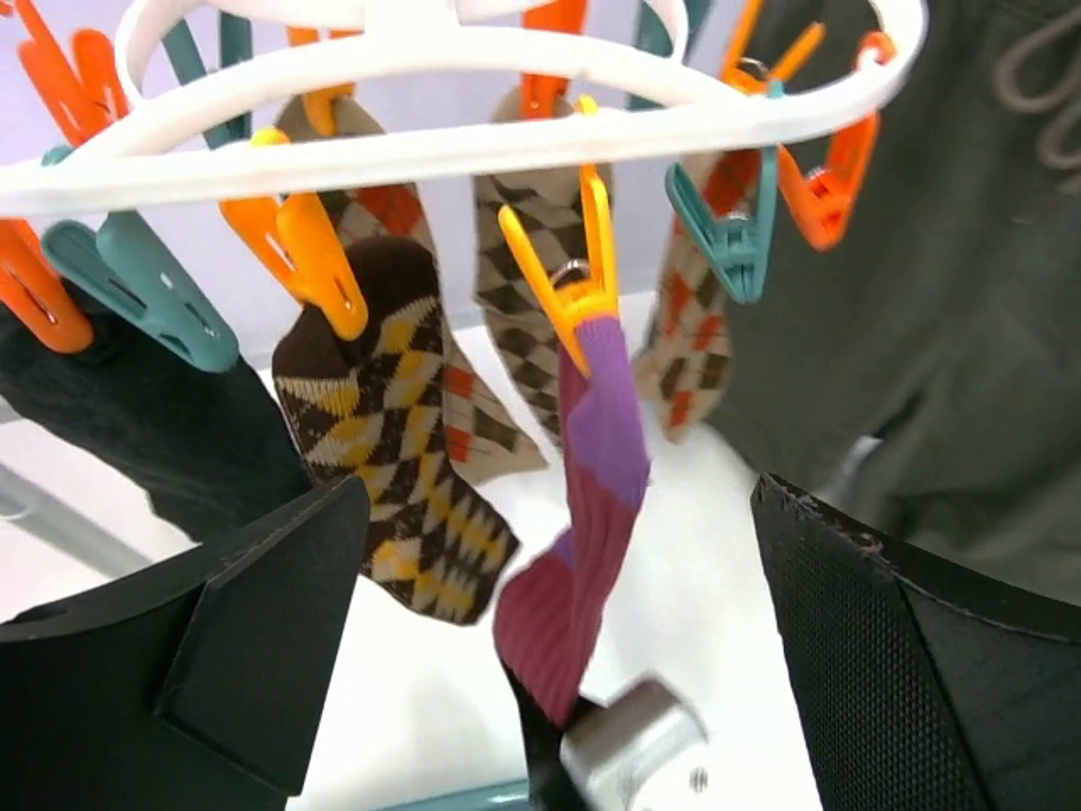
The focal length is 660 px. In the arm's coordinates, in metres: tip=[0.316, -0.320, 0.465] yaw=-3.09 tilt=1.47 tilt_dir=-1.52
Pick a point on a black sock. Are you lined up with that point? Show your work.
Black sock: at (152, 423)
Where the gripper would land if lowered straight down: (557, 749)
Gap right in the image ≈ -0.155 m
Gap up in the image ≈ 0.067 m
Image right, in the arm's axes = (cos(yaw), sin(yaw)) = (cos(-3.09), sin(-3.09)) = (-0.999, -0.052)
Image up, in the arm's axes = (-sin(yaw), cos(yaw)) = (0.052, -0.999)
Move = gap right × image right + gap up × image up = -0.155 × (-0.999, -0.052) + 0.067 × (0.052, -0.999) = (0.158, -0.059) m
Target = tip + move = (0.316, -0.320) + (0.158, -0.059) = (0.474, -0.379) m
Distance to move = √(0.158² + (-0.059)²) = 0.169 m
Lined up (within 0.02 m)? 0.169 ≥ 0.02, so no
